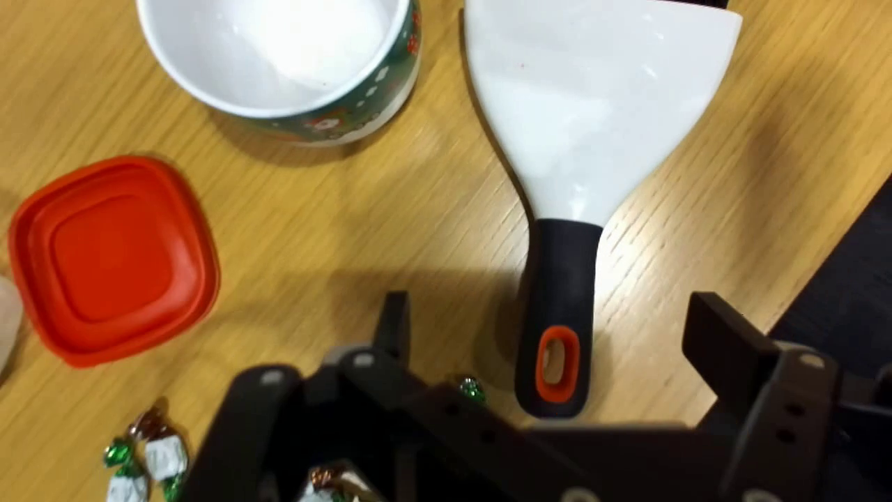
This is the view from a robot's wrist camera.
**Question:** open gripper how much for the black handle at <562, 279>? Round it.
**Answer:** 3 cm

